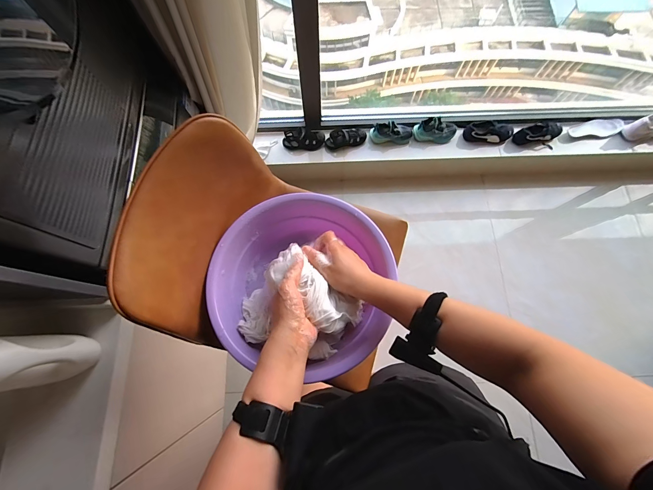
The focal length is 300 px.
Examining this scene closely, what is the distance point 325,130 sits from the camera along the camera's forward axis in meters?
1.366

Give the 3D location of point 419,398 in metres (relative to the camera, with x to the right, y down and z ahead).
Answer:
(0.132, 0.219, 0.421)

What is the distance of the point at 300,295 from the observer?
43.2 cm

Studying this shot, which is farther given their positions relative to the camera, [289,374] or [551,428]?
[289,374]

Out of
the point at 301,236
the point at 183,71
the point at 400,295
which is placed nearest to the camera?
the point at 400,295

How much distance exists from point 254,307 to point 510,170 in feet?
4.944

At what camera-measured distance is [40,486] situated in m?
0.537

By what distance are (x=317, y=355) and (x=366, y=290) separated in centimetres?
15.3

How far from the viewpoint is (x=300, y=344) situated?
1.305ft

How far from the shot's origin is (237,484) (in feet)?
0.976

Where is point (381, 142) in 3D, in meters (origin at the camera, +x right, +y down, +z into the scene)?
(0.257, -0.485, 1.402)

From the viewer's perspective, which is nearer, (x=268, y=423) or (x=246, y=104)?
(x=268, y=423)

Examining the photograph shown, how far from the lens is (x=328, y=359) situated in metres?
0.515

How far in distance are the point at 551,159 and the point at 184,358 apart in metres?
1.843

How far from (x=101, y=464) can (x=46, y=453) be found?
0.116 m

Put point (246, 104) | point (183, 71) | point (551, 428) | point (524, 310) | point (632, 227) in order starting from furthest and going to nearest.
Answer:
point (632, 227)
point (524, 310)
point (246, 104)
point (183, 71)
point (551, 428)

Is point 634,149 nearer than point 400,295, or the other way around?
point 400,295

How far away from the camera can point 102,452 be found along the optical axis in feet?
1.772

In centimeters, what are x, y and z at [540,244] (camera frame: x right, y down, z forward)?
(107.3, -0.2, 148.4)

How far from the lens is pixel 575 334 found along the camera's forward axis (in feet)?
4.316

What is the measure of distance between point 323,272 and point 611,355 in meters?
1.574

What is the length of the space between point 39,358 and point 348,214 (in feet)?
1.845

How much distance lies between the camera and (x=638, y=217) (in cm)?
150.5
